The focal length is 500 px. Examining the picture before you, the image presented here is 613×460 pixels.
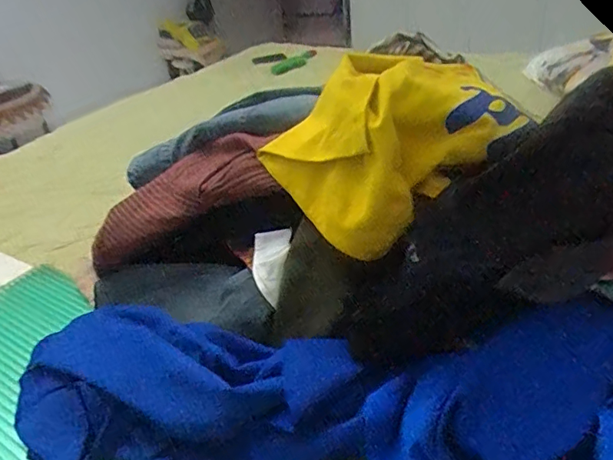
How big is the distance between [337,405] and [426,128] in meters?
0.278

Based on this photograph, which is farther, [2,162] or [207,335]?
[2,162]

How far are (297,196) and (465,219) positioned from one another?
178mm

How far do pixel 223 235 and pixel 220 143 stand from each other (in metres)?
0.123

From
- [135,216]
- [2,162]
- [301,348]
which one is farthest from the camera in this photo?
[2,162]

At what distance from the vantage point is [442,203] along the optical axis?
46.9 cm

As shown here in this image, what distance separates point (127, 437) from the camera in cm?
55.1

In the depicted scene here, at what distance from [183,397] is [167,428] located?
0.039 meters

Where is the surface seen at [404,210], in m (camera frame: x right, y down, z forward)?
(0.094, -0.019, 0.483)

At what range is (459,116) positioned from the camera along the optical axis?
1.570ft

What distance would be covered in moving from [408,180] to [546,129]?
0.435 ft

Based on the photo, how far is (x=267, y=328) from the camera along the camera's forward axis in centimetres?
54.8

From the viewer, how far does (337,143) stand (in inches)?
19.46

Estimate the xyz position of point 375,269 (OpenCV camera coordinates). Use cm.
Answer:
(7.0, 4.0, 51.3)

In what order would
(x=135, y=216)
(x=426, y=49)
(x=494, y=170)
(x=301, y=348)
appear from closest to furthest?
(x=494, y=170) → (x=301, y=348) → (x=426, y=49) → (x=135, y=216)

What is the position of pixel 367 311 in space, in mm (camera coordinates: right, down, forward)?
(62, 82, 509)

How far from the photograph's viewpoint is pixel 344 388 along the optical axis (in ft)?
1.608

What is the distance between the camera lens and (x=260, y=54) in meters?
2.024

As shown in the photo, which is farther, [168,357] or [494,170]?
[168,357]

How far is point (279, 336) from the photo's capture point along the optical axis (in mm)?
538

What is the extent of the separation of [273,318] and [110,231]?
0.247 metres

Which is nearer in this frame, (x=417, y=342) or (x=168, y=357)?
(x=417, y=342)

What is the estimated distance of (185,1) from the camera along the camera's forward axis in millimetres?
2490
